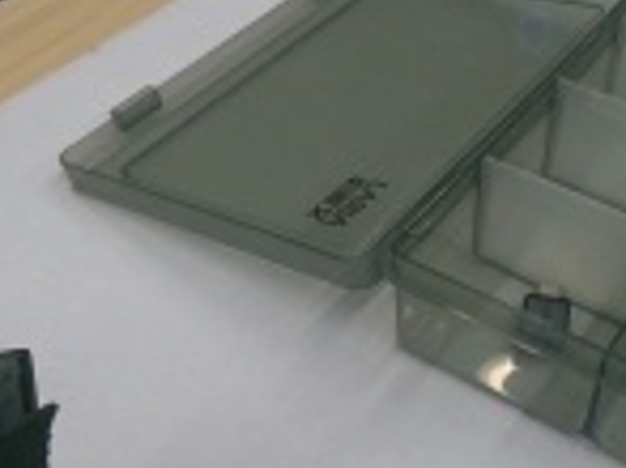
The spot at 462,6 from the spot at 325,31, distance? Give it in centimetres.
Approximately 6.2 cm
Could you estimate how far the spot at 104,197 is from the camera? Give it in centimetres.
Approximately 33.1 cm
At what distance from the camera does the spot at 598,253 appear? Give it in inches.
Approximately 10.5 in
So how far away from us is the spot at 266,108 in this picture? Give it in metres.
Approximately 0.362 m
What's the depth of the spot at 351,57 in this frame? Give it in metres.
Approximately 0.386 m
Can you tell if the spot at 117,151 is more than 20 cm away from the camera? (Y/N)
Y
